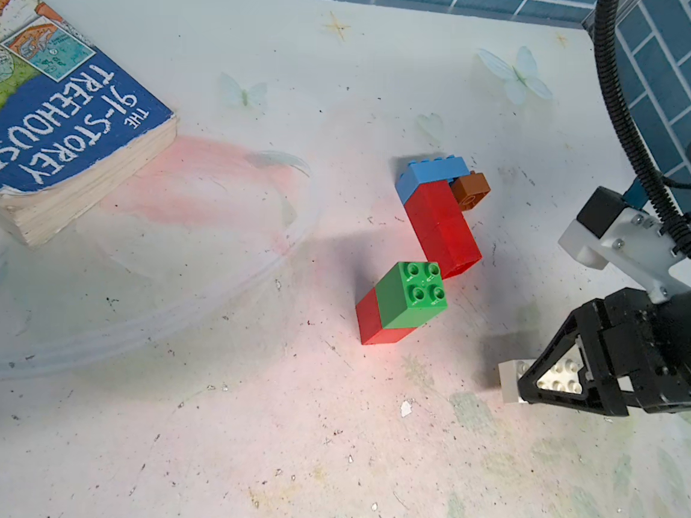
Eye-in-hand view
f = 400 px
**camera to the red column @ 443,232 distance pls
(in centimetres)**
35.5 cm

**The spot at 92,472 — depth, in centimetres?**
22.7 cm

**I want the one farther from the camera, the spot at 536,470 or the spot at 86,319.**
the spot at 536,470

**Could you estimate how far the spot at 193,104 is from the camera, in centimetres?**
35.9 cm

